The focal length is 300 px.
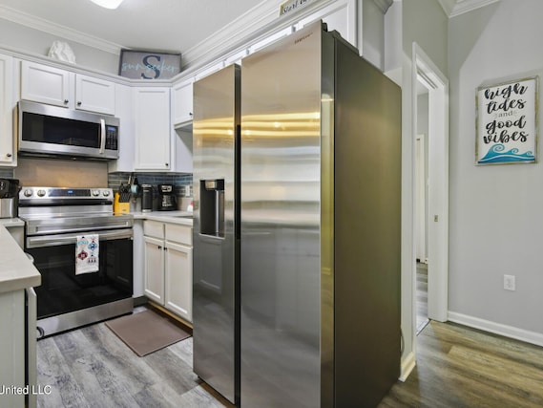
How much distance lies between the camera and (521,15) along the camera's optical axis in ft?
7.33

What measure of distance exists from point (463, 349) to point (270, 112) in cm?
216

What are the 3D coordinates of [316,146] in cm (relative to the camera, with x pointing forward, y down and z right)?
(115, -22, 17)

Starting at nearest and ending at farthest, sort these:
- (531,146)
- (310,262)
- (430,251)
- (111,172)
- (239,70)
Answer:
(310,262), (239,70), (531,146), (430,251), (111,172)

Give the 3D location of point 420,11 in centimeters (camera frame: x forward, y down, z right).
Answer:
(203, -131, 102)

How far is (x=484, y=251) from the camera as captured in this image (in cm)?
243

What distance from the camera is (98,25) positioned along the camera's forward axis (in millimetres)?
2796

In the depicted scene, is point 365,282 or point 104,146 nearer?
point 365,282

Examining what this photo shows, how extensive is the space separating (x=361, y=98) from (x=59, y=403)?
216 cm

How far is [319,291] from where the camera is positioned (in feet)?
3.80

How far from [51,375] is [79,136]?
1910 mm

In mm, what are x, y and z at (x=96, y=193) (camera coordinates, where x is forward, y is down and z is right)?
(2979, -104, -1728)

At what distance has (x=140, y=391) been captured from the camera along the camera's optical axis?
1.68 m

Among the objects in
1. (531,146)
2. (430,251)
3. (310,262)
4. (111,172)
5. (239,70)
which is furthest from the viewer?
(111,172)

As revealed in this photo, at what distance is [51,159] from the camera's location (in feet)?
9.30

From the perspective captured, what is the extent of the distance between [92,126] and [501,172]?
352 centimetres

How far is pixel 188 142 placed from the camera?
3227 mm

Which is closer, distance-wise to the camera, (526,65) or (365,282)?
(365,282)

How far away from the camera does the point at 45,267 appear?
2290mm

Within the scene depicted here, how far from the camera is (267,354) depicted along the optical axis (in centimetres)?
134

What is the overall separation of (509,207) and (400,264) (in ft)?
4.13

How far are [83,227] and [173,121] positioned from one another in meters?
1.31

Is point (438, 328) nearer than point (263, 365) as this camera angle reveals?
No
